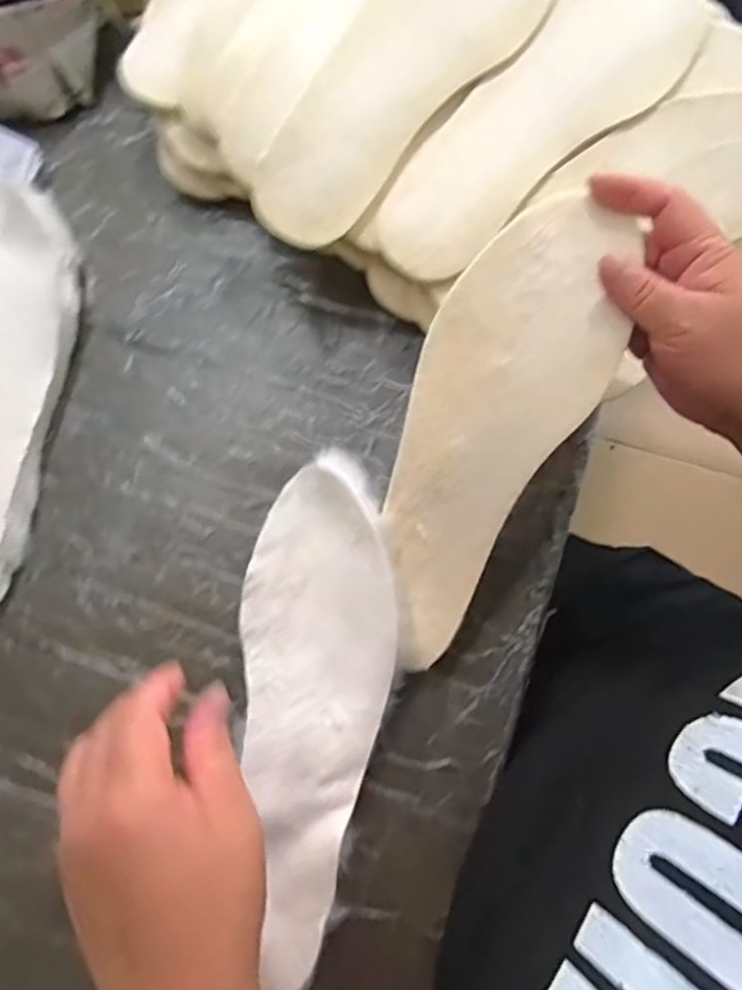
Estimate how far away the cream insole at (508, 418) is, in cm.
34.4
